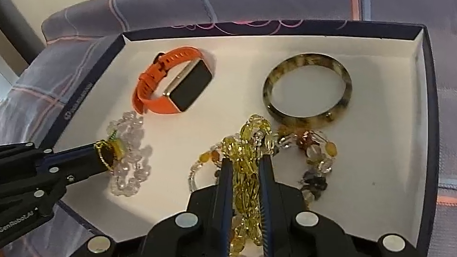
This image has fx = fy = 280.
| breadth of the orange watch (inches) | 3 |
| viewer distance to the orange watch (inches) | 9 |
